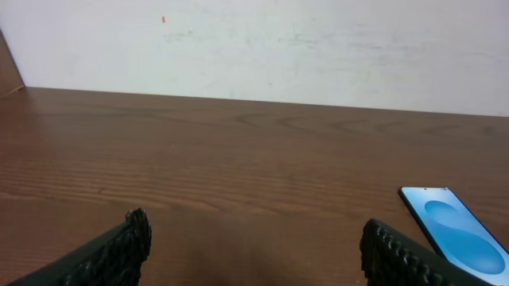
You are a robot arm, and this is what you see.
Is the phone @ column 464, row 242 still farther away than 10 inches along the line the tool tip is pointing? no
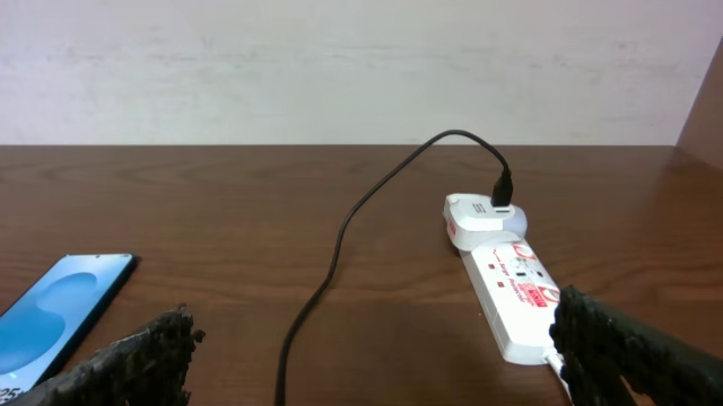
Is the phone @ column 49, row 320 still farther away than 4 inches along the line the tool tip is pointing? yes
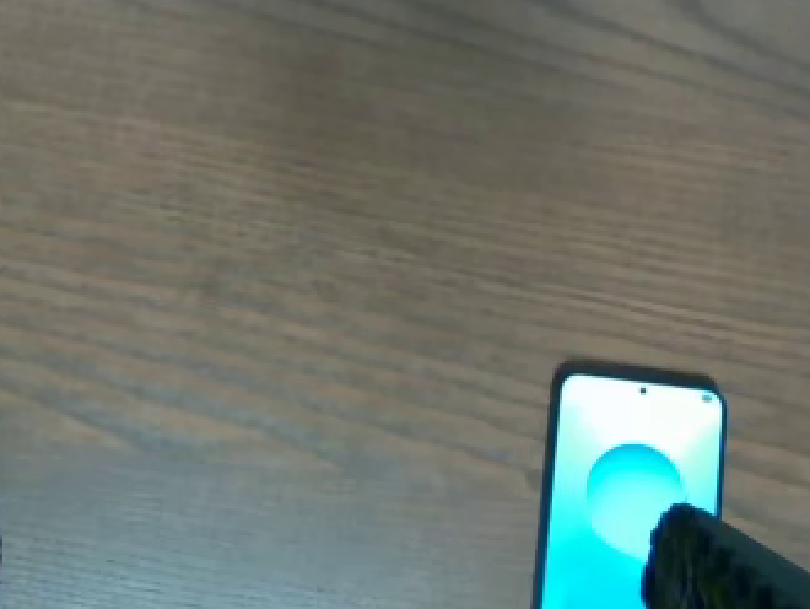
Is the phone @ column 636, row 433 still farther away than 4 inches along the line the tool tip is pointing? yes
